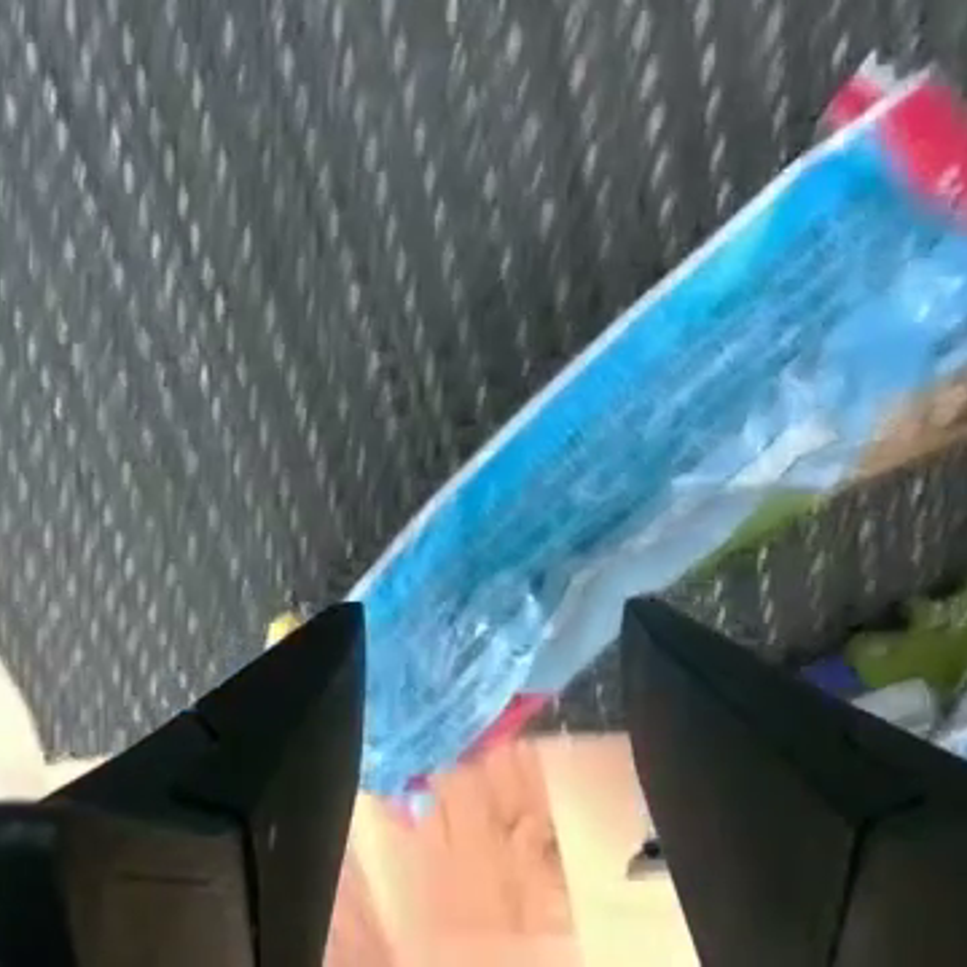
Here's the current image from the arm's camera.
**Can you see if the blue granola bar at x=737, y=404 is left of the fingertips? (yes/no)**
No.

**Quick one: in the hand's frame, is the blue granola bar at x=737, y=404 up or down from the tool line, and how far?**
Up: 28 mm.

